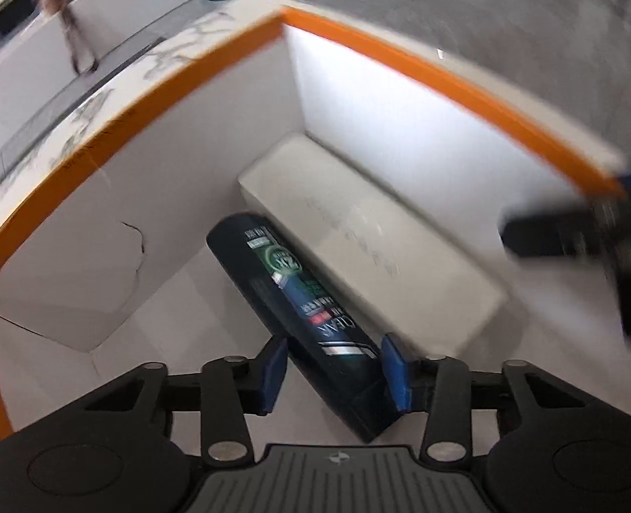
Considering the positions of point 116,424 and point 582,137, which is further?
point 582,137

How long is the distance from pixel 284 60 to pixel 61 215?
14.4cm

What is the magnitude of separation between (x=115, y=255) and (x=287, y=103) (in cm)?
13.5

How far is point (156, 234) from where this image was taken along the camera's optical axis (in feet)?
0.687

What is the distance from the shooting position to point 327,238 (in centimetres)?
20.2

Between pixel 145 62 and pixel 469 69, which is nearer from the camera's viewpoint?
pixel 469 69

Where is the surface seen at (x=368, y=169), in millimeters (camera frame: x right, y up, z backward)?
(31, 51, -213)

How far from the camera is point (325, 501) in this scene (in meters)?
0.049

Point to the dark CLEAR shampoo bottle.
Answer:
(297,290)

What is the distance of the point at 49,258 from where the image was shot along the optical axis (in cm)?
15.9

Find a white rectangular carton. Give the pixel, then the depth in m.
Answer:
[367, 245], 0.198 m

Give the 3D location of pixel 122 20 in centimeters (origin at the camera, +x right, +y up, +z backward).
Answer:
(-82.2, 97.2, -117.3)

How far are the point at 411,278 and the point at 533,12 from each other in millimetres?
1468

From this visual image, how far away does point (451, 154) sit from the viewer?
0.154 m

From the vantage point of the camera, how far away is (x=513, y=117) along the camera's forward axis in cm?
11.6

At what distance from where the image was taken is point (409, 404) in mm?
104

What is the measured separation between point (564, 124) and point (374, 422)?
0.292 m

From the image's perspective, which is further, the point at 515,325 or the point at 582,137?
the point at 582,137

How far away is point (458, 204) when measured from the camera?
17.5 centimetres

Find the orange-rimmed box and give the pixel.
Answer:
(442, 75)
